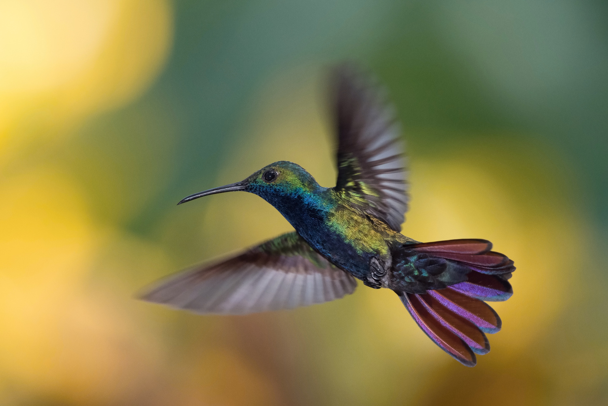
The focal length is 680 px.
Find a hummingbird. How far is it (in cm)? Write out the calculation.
Position in the image: (351, 239)
Edge pixels: (181, 202), (512, 266)
Span in the image = sqrt((512 - 181)**2 + (266 - 202)**2) = 337 px
Real span ~ 10.2 cm
Depth = focal length * real span / span in the image = 680 * 10.2 / 337 = 20.6 cm
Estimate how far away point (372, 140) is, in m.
0.20
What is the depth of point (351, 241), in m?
0.20
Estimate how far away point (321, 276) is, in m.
0.27
